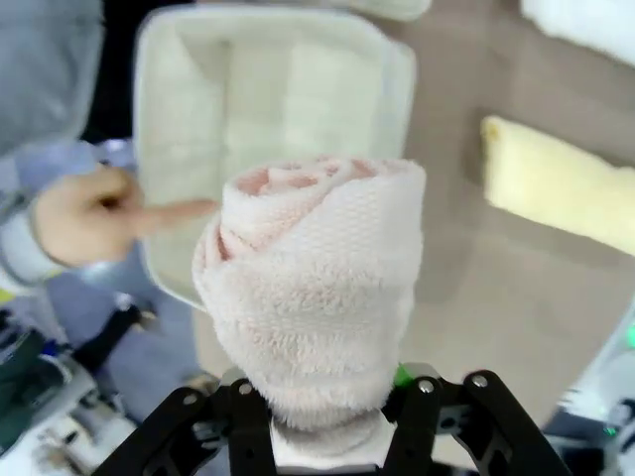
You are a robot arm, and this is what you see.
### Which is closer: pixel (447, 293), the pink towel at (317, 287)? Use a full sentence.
Of pixel (447, 293) and the pink towel at (317, 287), the lower depth value goes to the pink towel at (317, 287).

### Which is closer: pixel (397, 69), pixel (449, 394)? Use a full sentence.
Of pixel (397, 69) and pixel (449, 394), the lower depth value goes to pixel (449, 394).

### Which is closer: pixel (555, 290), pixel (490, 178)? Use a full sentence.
Of pixel (555, 290) and pixel (490, 178), the lower depth value goes to pixel (490, 178).

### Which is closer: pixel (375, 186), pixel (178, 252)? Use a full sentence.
Of pixel (375, 186) and pixel (178, 252), the lower depth value goes to pixel (375, 186).

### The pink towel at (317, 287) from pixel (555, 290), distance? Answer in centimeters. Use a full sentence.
Taking depth into account, the pink towel at (317, 287) and pixel (555, 290) are 37.4 centimetres apart.

